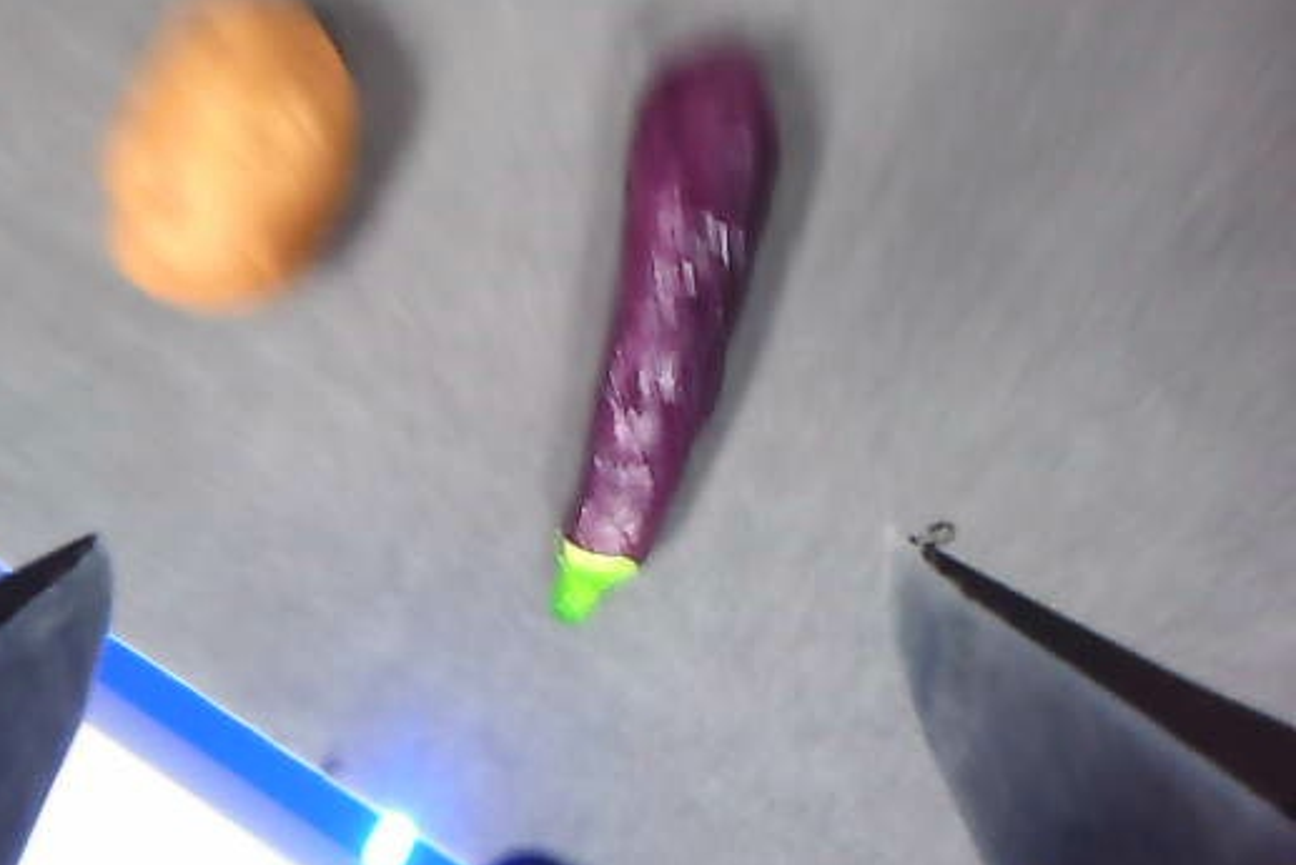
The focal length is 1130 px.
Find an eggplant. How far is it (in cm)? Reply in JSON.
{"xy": [703, 161], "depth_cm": 29.6}
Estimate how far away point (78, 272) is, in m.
0.375
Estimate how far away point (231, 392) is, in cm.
36.8
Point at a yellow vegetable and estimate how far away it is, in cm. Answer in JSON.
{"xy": [229, 176], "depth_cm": 30.5}
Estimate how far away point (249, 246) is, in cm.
31.2
